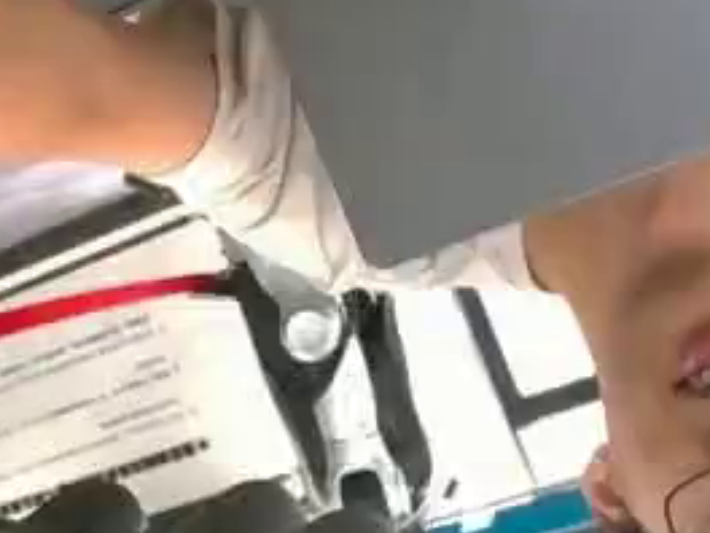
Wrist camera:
**Range to the spot at pixel (372,450)? Report lengths in cm. Tell me briefly.**
It's roughly 183.7 cm from the lens.

**please estimate depth for the spot at pixel (316,343)
Report lengths in cm. Tell me briefly.**
The depth is 181.6 cm.

**Tell me the distance from the viewpoint to the spot at pixel (520,20). Report lengths in cm. Tell me briefly.**
Close to 35.2 cm.

